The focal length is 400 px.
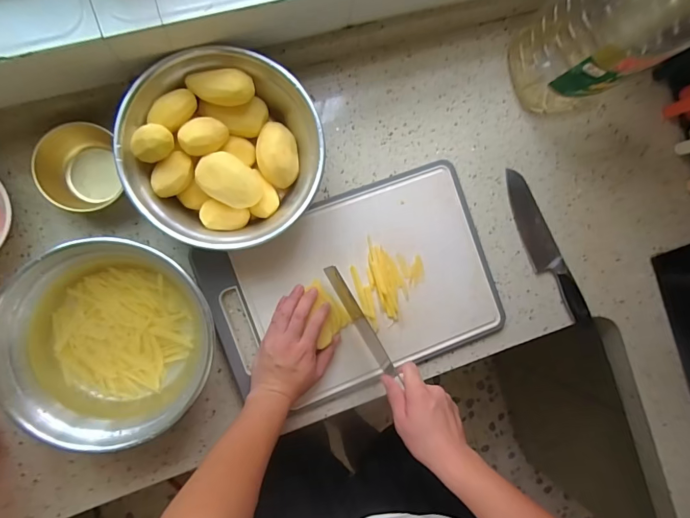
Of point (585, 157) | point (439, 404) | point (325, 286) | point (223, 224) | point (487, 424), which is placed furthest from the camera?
point (487, 424)

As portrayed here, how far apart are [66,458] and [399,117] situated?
69.4cm

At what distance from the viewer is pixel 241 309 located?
0.597 meters

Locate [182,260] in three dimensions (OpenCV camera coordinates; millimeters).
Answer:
(-242, 3, 600)

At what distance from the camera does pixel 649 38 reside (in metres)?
0.565

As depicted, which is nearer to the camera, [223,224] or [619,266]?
[223,224]

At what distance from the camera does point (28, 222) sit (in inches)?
21.97

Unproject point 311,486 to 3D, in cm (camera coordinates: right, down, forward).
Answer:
(-8.5, 57.0, 101.0)

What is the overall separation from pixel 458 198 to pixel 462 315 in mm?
187

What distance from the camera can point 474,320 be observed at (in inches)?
25.43

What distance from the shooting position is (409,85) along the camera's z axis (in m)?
0.641

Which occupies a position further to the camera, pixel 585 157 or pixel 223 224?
pixel 585 157

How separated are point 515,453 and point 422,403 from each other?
1220mm

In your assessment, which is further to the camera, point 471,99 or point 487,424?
point 487,424

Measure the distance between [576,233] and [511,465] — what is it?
114.5cm

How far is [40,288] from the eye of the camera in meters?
0.509

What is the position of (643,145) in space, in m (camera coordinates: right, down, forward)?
(0.522, -0.198, 0.702)

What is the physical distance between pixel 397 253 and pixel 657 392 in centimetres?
52.1

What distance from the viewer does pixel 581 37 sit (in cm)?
51.5

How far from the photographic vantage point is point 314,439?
41.52 inches

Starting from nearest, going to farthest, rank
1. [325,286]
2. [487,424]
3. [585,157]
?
[325,286]
[585,157]
[487,424]

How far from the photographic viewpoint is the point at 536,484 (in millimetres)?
1455

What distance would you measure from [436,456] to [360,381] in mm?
179
